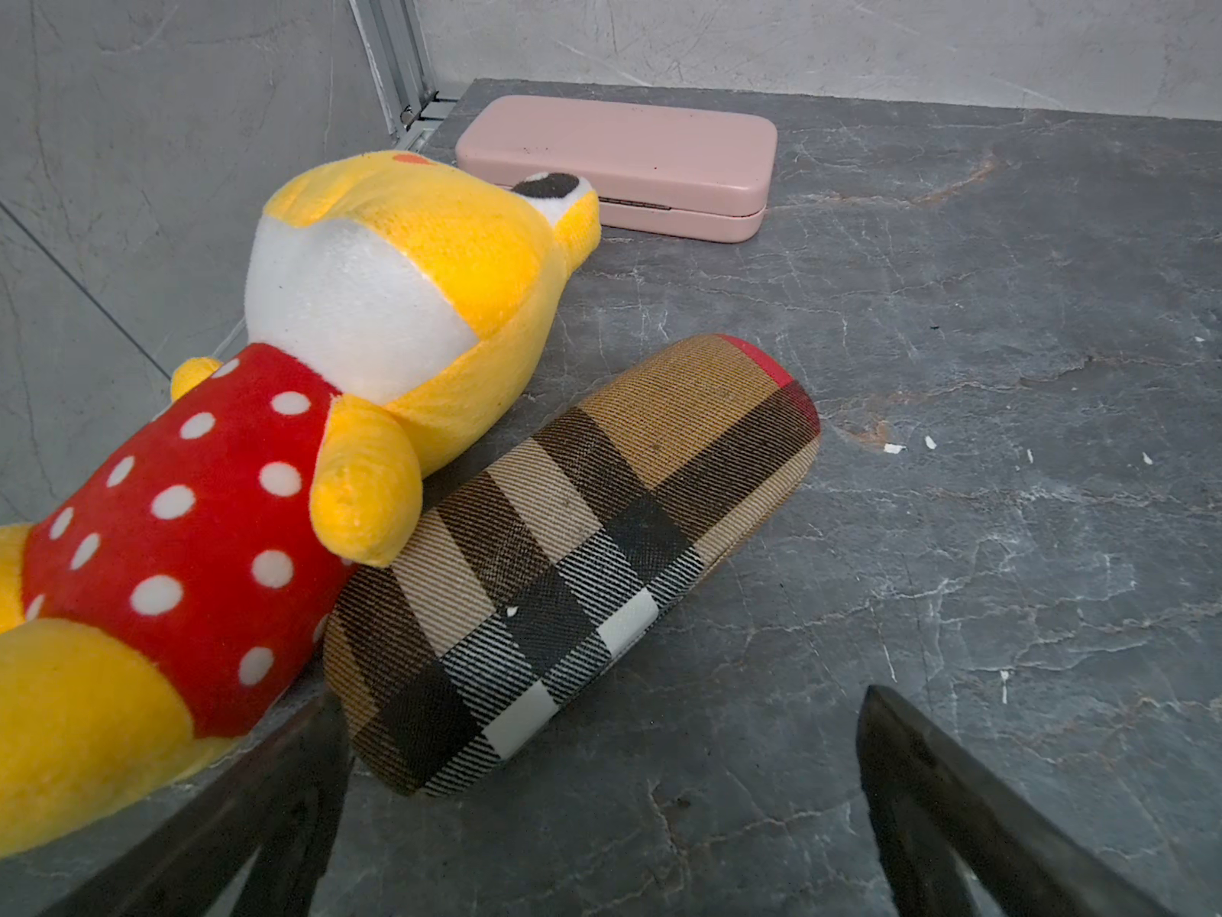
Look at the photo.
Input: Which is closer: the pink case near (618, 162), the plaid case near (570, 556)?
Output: Between the pink case near (618, 162) and the plaid case near (570, 556), the one that comes first in depth is the plaid case.
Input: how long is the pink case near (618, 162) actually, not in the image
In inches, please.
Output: The longest side of the pink case near (618, 162) is approximately 6.2 in.
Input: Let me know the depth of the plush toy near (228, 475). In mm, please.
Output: Along the camera's viewing axis, the plush toy near (228, 475) is 115 mm out.
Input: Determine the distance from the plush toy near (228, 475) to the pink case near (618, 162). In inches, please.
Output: The estimated distance from the pink case near (618, 162) to the plush toy near (228, 475) is 8.1 in.
